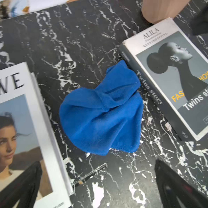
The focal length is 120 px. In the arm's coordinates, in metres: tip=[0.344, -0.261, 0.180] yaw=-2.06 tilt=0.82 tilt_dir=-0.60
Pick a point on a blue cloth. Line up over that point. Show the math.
Blue cloth: at (102, 115)
Where the gripper would land: (91, 154)
Error right in the picture ≈ 0.019 m
Error up in the picture ≈ 0.071 m
Picture right, in the arm's axes = (cos(yaw), sin(yaw)) = (cos(-2.06), sin(-2.06)) = (-0.470, -0.883)
Picture up, in the arm's axes = (-sin(yaw), cos(yaw)) = (0.883, -0.470)
Move = error right × picture right + error up × picture up = 0.019 × (-0.470, -0.883) + 0.071 × (0.883, -0.470) = (0.054, -0.050) m
New position = tip + move = (0.344, -0.261) + (0.054, -0.050) = (0.398, -0.311) m
Distance to move = √(0.054² + (-0.050)²) = 0.074 m
Lined up before moving (within 0.02 m)? 0.074 ≥ 0.02, so no
